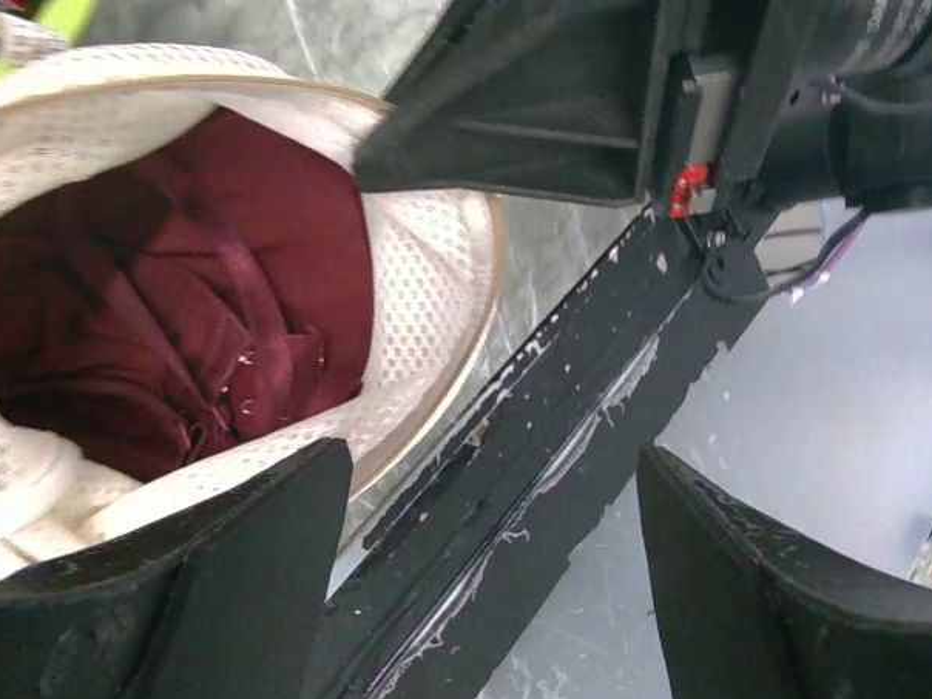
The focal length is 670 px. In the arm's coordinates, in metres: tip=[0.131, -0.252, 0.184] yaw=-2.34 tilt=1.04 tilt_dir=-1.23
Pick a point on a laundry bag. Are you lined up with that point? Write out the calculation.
Laundry bag: pixel (159, 309)
Spot straight below the gripper: (313, 419)
Offset right in the image ≈ -0.047 m
Offset up in the image ≈ 0.038 m
Image right, in the arm's axes = (cos(yaw), sin(yaw)) = (cos(-2.34), sin(-2.34)) = (-0.696, -0.718)
Image up, in the arm's axes = (-sin(yaw), cos(yaw)) = (0.718, -0.696)
Move = offset right * image right + offset up * image up = -0.047 * (-0.696, -0.718) + 0.038 * (0.718, -0.696) = (0.060, 0.007) m
New position = tip + move = (0.131, -0.252) + (0.060, 0.007) = (0.191, -0.245) m
Distance to move = sqrt(0.060^2 + 0.007^2) = 0.060 m
Lined up (within 0.02 m)? 0.060 >= 0.02, so no
